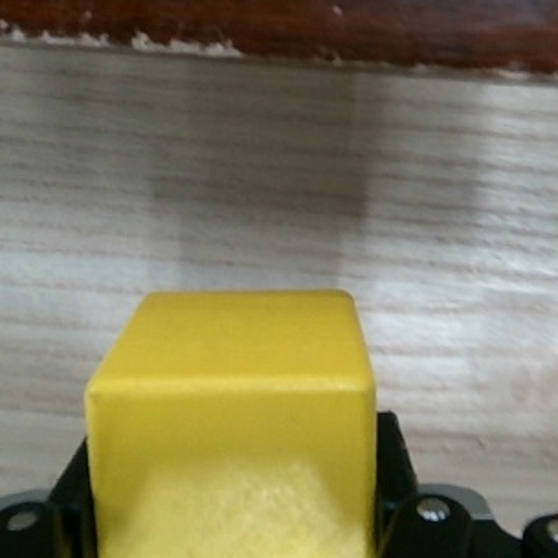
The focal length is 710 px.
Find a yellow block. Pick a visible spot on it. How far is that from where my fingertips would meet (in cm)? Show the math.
Where the fingertips would meet: at (246, 446), depth ≈ 16.4 cm
Yellow block: at (228, 401), depth ≈ 12.3 cm
Forward = object depth - fingertip depth = 12.3 - 16.4 = -4.1 cm
Right of the fingertips ≈ 0.0 cm
Down from the fingertips ≈ -2.3 cm
Distance = √(forward² + right² + down²) = √((-4.1)² + 0.0² + (-2.3)²) = 4.7 cm
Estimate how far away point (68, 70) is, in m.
0.229
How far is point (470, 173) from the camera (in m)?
0.218
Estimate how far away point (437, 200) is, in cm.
21.9
